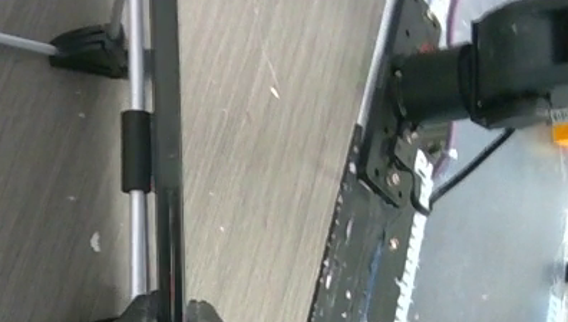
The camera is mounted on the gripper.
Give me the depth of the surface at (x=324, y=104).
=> around 49.8 cm
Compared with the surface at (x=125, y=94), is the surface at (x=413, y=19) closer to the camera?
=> no
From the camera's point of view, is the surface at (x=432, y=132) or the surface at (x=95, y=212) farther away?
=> the surface at (x=432, y=132)
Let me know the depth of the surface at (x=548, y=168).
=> around 88.5 cm
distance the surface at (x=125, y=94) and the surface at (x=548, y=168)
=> around 69.3 cm
